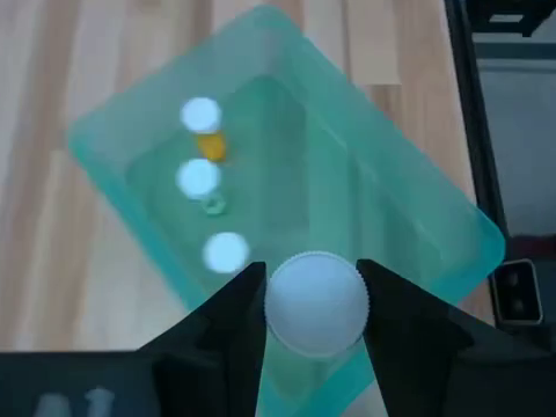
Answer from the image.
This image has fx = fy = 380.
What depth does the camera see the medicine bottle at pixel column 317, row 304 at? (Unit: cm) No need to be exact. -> 9
